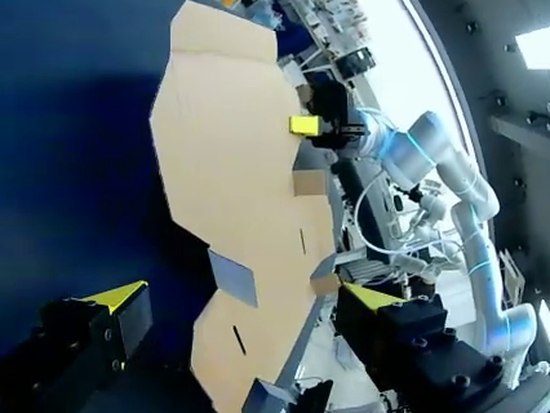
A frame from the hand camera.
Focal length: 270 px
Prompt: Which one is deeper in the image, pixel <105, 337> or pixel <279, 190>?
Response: Pixel <279, 190>

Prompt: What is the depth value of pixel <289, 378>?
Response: 31.9 centimeters

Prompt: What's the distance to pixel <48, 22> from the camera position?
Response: 14.7 centimeters

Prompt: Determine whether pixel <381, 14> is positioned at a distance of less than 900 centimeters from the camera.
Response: Yes

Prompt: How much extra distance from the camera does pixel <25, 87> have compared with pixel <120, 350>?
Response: 5.7 centimeters

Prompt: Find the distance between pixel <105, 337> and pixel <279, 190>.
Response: 27.7 centimeters

